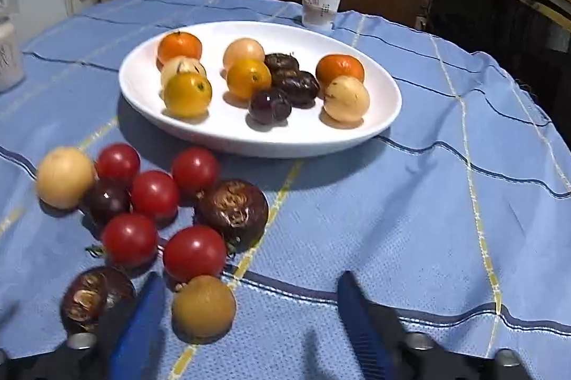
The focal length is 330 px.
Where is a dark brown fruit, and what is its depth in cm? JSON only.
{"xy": [301, 88], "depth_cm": 26.8}
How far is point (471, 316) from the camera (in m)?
0.145
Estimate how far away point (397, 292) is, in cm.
16.5
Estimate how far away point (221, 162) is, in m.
0.232
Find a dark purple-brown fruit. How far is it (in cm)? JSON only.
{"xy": [234, 207], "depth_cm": 17.6}
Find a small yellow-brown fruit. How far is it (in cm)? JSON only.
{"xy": [67, 171], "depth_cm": 17.6}
